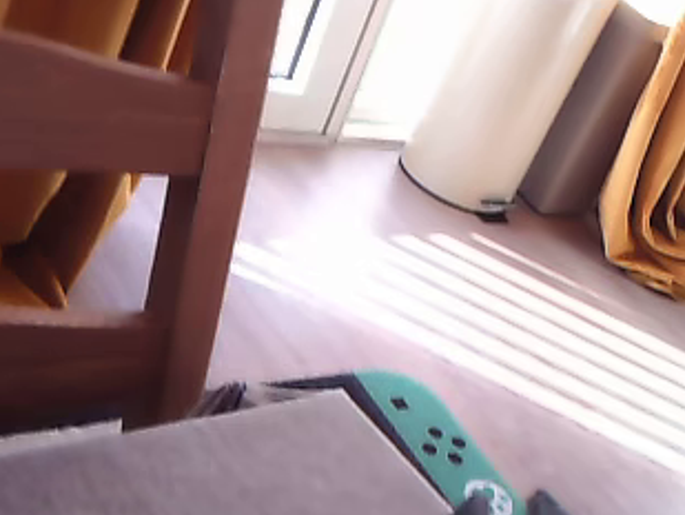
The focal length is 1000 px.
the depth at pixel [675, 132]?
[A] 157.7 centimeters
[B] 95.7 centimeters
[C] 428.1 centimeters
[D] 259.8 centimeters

D

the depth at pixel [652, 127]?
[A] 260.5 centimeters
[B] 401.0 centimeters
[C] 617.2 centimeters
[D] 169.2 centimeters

A

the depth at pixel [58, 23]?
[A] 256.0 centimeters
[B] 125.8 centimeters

B

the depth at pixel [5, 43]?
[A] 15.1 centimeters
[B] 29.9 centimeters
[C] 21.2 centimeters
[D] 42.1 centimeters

D

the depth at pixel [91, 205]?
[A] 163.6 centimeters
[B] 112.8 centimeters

A

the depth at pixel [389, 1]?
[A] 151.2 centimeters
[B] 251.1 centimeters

B

